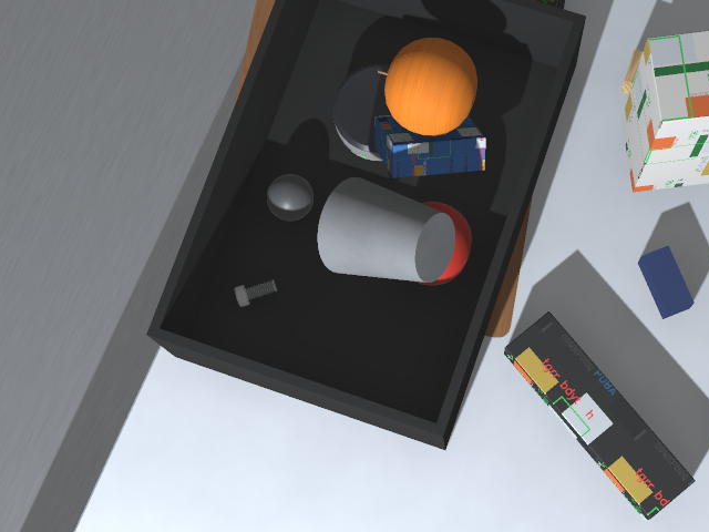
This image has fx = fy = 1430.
Range to the bolt at pixel (253, 292)?
[A] 197 cm
[B] 130 cm
[B]
Range to the ball at pixel (290, 197)?
[A] 181 cm
[B] 65 cm
[C] 129 cm
[D] 91 cm
[C]
Depth to the box at pixel (429, 149), please.
[A] 123 cm
[B] 176 cm
[A]
distance from camera to the cup at pixel (383, 234)?
[A] 117 cm
[B] 239 cm
[A]
Quick sanity check: the spot at pixel (370, 3) more than 70 cm out from the camera?
[A] No
[B] Yes
[B]
Between the spot at pixel (139, 317) and the spot at pixel (362, 376), which is at greater depth?
[A] the spot at pixel (362, 376)
[B] the spot at pixel (139, 317)
[B]
